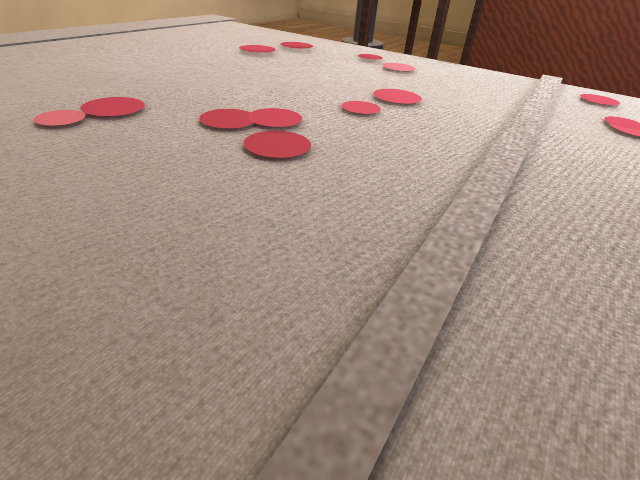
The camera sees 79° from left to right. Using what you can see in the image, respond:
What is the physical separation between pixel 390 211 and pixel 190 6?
3838mm

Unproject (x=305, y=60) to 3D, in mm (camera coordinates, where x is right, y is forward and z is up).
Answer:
(-40, 1063, 492)

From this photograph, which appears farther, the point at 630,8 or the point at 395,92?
the point at 630,8

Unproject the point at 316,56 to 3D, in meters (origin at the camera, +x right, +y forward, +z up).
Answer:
(-0.010, 1.113, 0.526)

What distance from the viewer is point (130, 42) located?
109.1cm

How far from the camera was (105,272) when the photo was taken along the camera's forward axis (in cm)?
34.3

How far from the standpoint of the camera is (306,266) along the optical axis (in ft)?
1.21

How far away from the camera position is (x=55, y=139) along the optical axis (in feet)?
1.82

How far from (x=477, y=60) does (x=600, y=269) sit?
2.71 m

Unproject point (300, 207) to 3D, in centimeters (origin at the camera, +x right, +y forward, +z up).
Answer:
(-2.3, 45.3, 3.8)

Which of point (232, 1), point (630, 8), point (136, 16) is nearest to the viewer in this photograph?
point (630, 8)

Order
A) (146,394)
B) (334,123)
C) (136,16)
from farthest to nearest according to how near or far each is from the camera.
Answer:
(136,16), (334,123), (146,394)

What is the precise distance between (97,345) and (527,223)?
45.4cm

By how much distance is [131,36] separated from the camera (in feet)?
3.80

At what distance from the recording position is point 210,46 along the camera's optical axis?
112.2cm

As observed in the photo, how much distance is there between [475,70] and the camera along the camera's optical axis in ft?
3.65

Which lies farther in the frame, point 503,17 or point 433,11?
point 433,11

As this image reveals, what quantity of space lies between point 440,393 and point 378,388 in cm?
4.8

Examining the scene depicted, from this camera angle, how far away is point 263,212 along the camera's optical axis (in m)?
0.44

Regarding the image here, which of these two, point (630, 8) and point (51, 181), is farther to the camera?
point (630, 8)

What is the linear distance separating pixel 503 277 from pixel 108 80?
0.82 metres

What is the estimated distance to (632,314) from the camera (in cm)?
34.7

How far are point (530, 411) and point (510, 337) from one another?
0.213ft
